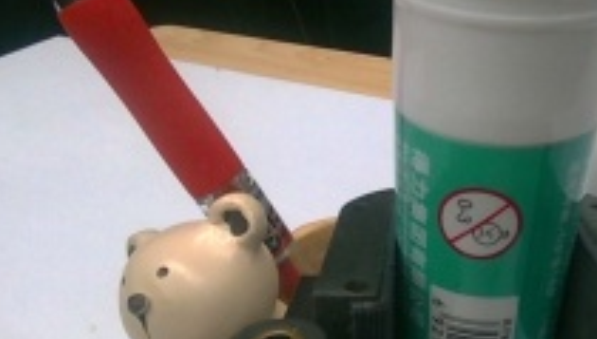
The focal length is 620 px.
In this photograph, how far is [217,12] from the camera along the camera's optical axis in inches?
59.01

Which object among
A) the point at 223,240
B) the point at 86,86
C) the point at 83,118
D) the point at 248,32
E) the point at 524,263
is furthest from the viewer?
the point at 248,32

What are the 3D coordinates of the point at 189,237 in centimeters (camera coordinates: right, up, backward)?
(-1.7, -1.1, -10.6)

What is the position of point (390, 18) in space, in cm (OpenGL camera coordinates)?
(23.4, 37.5, -154.4)

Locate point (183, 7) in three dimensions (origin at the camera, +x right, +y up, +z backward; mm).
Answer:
(-251, 365, -1488)

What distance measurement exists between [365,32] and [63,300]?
4.493ft

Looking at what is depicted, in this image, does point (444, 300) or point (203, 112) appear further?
point (203, 112)

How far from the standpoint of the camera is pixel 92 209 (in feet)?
1.08

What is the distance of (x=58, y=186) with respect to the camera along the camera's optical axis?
356 mm

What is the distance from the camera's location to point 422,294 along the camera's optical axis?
0.07 meters

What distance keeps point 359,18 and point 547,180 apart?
5.015ft

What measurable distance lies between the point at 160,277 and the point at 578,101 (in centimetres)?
7.1

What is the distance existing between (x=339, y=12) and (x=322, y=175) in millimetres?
1267

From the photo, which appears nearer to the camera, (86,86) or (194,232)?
(194,232)

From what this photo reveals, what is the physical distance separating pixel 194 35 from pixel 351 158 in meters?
0.33

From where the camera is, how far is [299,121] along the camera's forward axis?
0.38m

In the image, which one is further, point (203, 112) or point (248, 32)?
point (248, 32)

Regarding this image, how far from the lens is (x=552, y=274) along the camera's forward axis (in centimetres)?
6.7

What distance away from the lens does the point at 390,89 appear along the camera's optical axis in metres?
0.44

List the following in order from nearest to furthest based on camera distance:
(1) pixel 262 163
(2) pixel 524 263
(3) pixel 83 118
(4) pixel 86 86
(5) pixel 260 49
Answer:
(2) pixel 524 263, (1) pixel 262 163, (3) pixel 83 118, (4) pixel 86 86, (5) pixel 260 49

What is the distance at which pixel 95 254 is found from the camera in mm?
293

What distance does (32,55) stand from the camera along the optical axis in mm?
558
